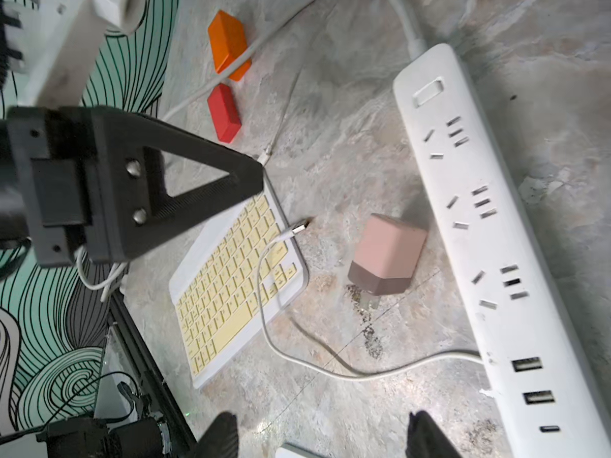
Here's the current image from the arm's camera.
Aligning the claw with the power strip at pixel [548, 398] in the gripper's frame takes 0.11 m right and 0.05 m down.
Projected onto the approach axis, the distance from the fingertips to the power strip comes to 0.05 m.
